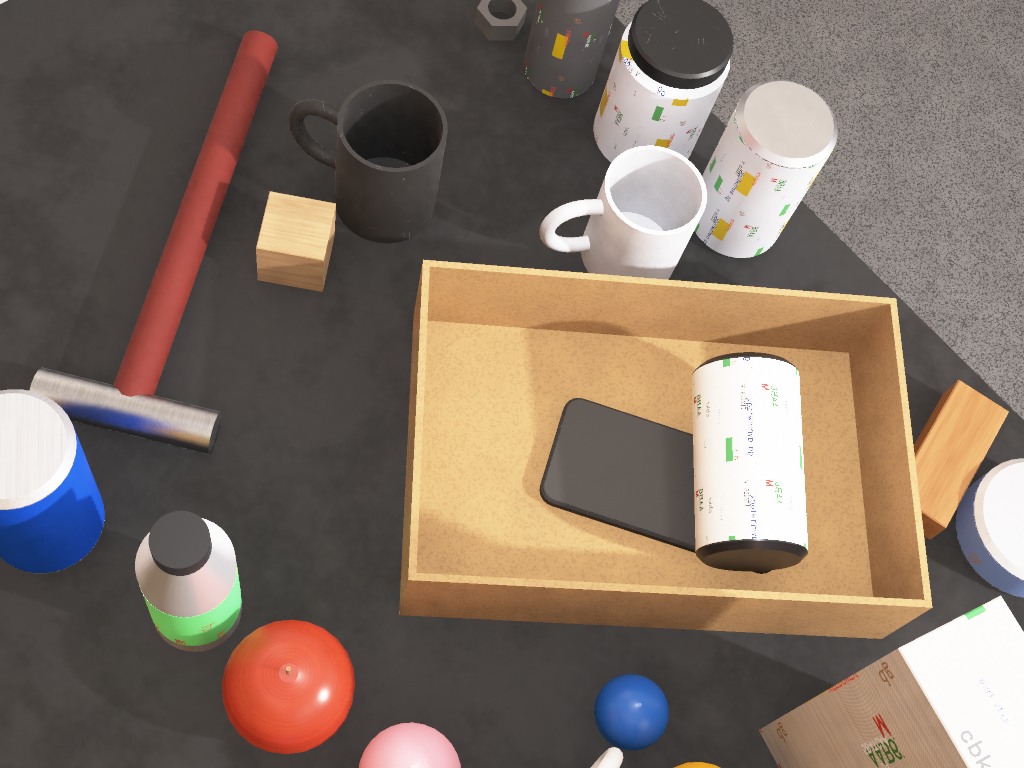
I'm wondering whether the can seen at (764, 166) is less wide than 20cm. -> yes
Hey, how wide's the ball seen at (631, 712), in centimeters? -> 4.1
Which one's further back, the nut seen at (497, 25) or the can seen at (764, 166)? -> nut
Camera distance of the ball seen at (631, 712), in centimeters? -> 76.3
